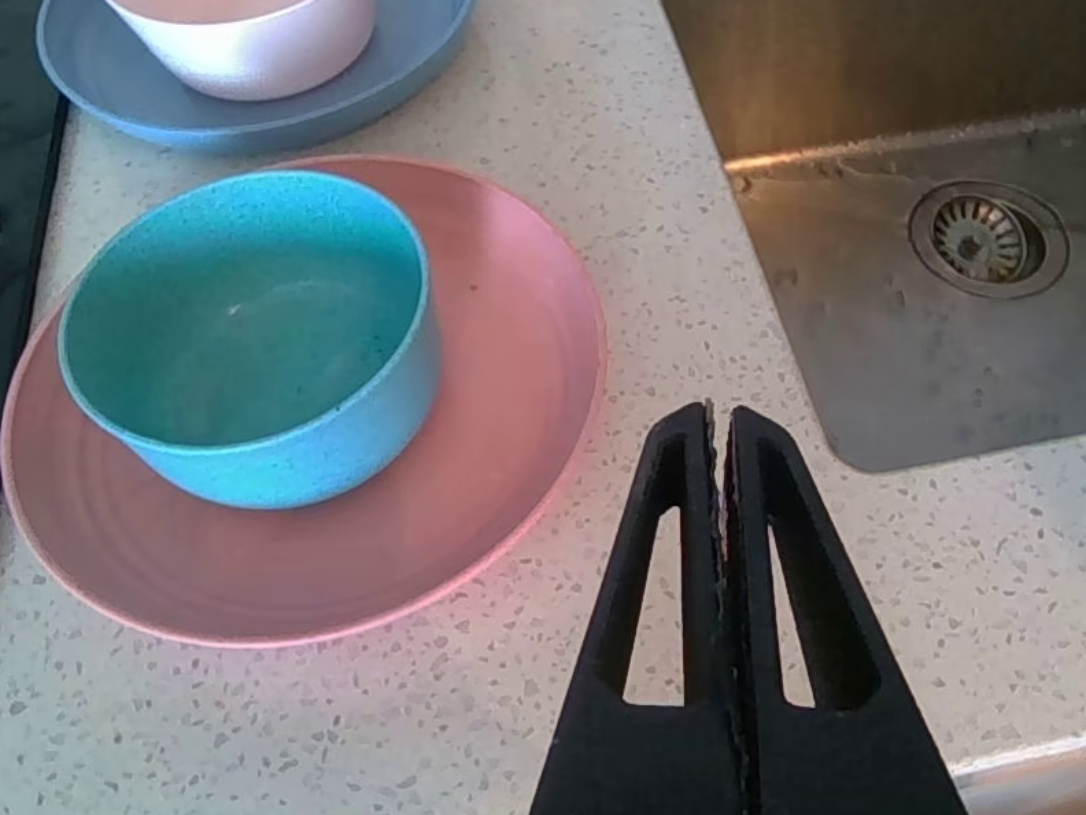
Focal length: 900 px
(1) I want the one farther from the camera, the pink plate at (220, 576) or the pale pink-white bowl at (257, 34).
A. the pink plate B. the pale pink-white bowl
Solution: B
